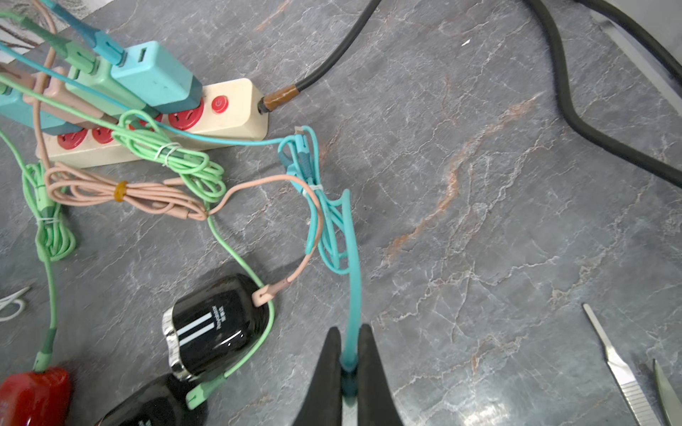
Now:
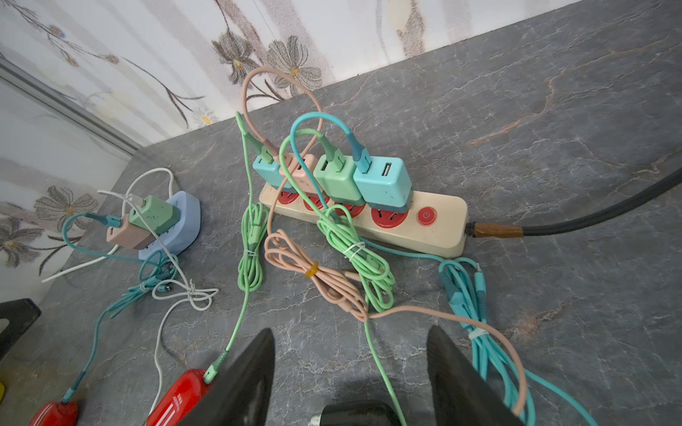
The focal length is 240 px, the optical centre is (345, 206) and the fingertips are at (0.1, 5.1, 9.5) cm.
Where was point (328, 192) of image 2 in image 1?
[105, 109]
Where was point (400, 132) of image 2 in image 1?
[192, 39]
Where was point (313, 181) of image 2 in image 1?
[72, 97]
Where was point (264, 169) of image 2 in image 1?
[3, 104]
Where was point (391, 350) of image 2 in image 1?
[231, 229]
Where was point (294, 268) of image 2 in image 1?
[100, 198]
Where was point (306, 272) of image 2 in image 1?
[114, 195]
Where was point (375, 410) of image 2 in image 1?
[227, 280]
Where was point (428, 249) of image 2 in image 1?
[230, 134]
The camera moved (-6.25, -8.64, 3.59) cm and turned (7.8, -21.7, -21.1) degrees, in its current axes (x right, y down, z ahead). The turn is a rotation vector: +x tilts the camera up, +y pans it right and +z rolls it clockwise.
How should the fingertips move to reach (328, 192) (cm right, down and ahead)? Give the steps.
Match in image 1: (105, 109)
Lens distortion: small
With the camera's turn undone = (105, 109) rotated by (-7.8, 21.7, 21.1) degrees = (277, 116)
Parallax in y = 116 - 192 = -76 px
Pixels from centre = 116 - 206 = -90 px
Depth = (focal length × move down - pixels from centre × move ahead) / parallax = (240 × (-8.64) - (-90) × 3.59) / (-76) = (-2073.6 - (-323.1)) / (-76) = -1750.5 / (-76) = 23.0 cm
Right of the camera = (x - centre x) × depth / focal length = (328 - 345) × 23.0 / 240 = -1.6 cm
Down from the camera = (y - centre y) × depth / focal length = (192 - 206) × 23.0 / 240 = -1.3 cm
Offset = (right, down, depth) - fingertips = (-1.6, -1.3, 23.0) - (0.1, 5.1, 9.5) = (-1.7, -6.4, 13.5) cm
Would closing now pinch that exact spot? no
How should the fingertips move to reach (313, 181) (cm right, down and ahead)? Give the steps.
Match in image 1: (72, 97)
Lens distortion: small
With the camera's turn undone = (72, 97) rotated by (-7.8, 21.7, 21.1) degrees = (263, 103)
Parallax in y = 103 - 181 = -78 px
Pixels from centre = 103 - 206 = -103 px
Depth = (focal length × move down - pixels from centre × move ahead) / parallax = (240 × (-8.64) - (-103) × 3.59) / (-78) = (-2073.6 - (-369.77)) / (-78) = -1703.83 / (-78) = 21.8 cm
Right of the camera = (x - centre x) × depth / focal length = (313 - 345) × 21.8 / 240 = -2.9 cm
Down from the camera = (y - centre y) × depth / focal length = (181 - 206) × 21.8 / 240 = -2.3 cm
Offset = (right, down, depth) - fingertips = (-2.9, -2.3, 21.8) - (0.1, 5.1, 9.5) = (-3.0, -7.4, 12.3) cm
Would closing now pinch that exact spot? no
